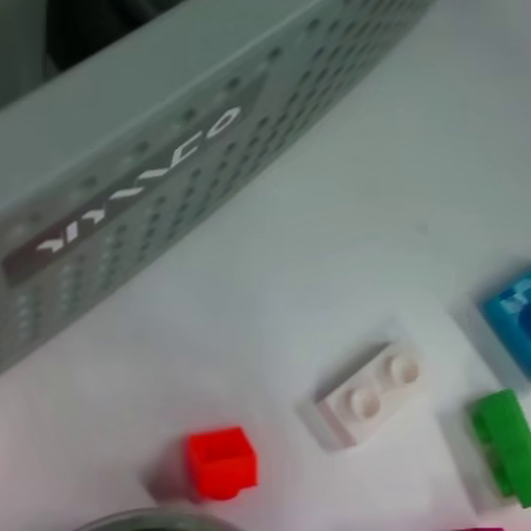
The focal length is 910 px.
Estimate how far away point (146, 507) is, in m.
0.239
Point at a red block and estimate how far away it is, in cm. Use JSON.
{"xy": [222, 463], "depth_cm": 23.3}
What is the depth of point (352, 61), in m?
0.236
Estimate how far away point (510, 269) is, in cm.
29.2
